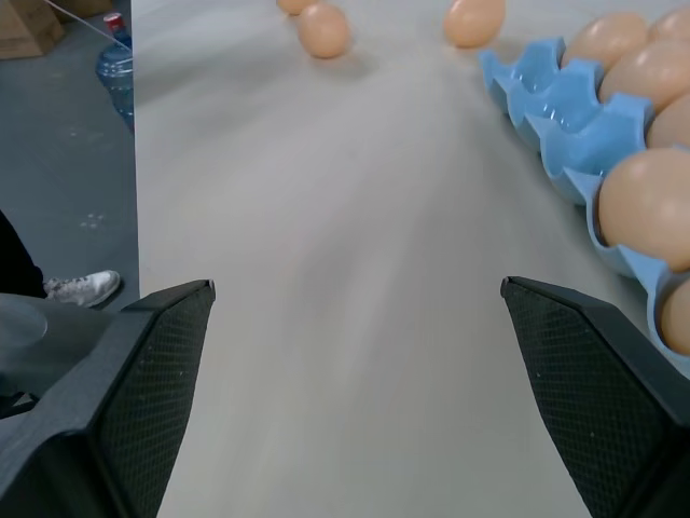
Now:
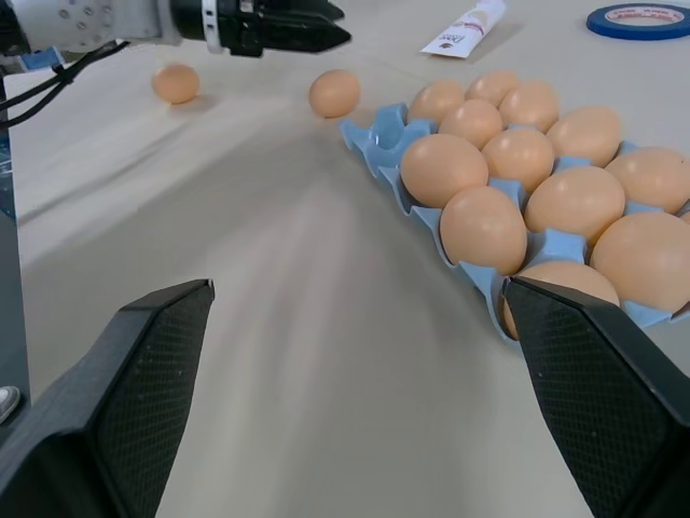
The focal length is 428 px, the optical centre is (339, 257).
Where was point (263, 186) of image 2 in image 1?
[383, 120]
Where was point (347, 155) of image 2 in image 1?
[481, 95]
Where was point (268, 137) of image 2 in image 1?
[392, 64]
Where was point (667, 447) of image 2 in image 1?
on the gripper
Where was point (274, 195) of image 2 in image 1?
[394, 132]
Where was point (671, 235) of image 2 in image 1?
out of view
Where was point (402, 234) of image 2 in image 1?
[539, 198]
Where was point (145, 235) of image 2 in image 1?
[256, 159]
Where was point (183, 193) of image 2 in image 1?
[297, 118]
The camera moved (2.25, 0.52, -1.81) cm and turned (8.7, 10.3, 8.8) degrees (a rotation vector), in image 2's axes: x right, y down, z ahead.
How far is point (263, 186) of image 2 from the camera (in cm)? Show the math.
Match in image 1: (383, 120)
Lens distortion: small
Without the rotation = (383, 120) rotated by (-8.7, -10.3, -8.8) degrees = (290, 190)
Parallax in x = 290 - 263 = 27 px
Pixels from centre = 290 - 339 = -49 px
Depth = (focal length × move right - pixels from centre × move ahead) / parallax = (428 × 2.25 - (-49) × (-1.81)) / 27 = (963 - 88.69) / 27 = 874.31 / 27 = 32.4 cm
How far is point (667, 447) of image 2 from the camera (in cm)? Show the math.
Match in image 1: it moves with the camera, so can't triangulate
Depth ≈ 5.7 cm
